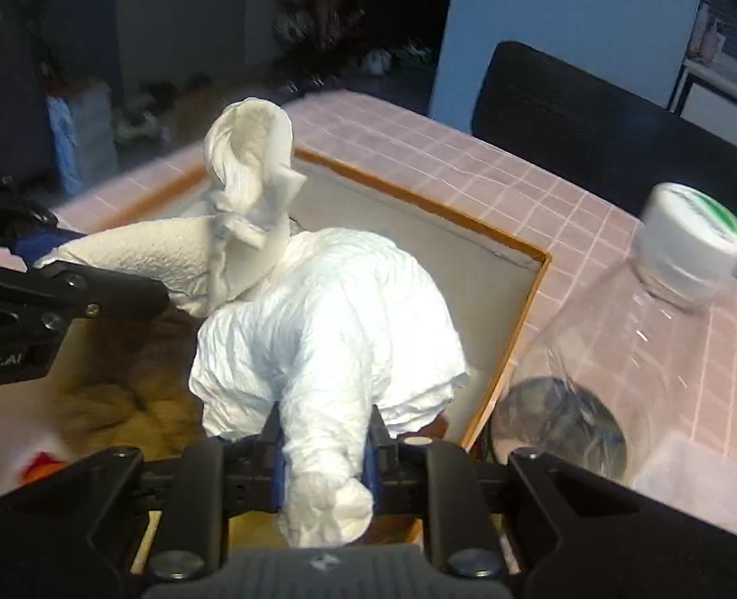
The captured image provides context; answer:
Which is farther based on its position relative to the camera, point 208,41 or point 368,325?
point 208,41

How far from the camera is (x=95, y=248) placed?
6.19 inches

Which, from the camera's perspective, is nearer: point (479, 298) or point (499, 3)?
point (479, 298)

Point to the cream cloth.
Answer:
(247, 163)

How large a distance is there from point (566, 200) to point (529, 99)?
17.2 centimetres

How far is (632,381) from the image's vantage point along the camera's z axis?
13.7 centimetres

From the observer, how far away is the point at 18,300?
11.8 centimetres

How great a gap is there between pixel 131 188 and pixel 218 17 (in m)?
2.364

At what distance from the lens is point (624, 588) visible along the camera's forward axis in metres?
0.048

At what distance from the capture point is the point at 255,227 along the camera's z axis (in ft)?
0.514

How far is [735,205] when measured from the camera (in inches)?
21.42

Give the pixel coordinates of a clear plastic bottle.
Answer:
(649, 327)

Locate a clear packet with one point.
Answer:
(703, 477)

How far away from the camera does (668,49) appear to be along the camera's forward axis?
1415mm

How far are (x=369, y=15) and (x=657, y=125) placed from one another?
2693mm

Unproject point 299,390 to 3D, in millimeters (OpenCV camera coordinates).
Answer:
(-16, 21, 115)

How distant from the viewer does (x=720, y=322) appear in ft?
1.498

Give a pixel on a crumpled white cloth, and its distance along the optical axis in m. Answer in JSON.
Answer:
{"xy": [336, 313], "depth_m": 0.132}

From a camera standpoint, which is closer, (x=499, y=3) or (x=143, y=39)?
(x=499, y=3)

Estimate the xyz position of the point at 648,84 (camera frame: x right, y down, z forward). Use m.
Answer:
(1.026, -0.764, 1.534)

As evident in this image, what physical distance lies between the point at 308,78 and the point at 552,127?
2.342 metres
